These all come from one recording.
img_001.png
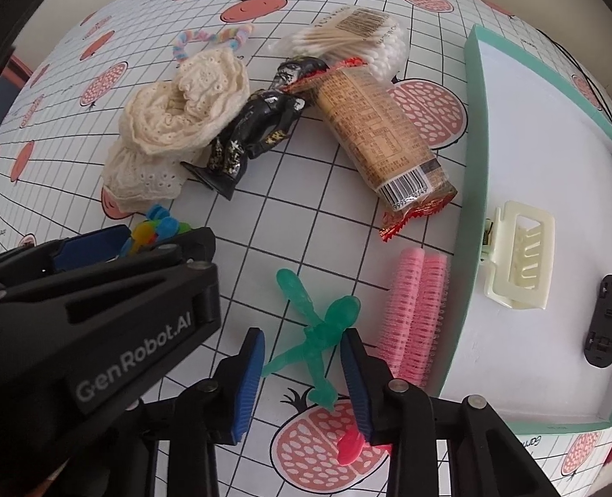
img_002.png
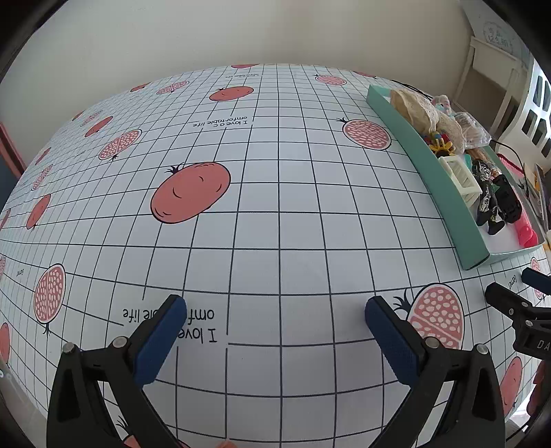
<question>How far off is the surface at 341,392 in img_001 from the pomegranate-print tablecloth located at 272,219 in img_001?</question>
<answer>Best guess: 0.11 meters.</answer>
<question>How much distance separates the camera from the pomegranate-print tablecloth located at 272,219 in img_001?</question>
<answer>Looks like 0.16 meters.</answer>
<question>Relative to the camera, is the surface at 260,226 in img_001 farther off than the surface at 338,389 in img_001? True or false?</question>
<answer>True</answer>
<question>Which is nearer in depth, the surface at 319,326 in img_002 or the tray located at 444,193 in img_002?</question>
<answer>the surface at 319,326 in img_002</answer>
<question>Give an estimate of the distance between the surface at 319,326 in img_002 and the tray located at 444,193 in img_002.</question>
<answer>Approximately 0.16 meters.</answer>
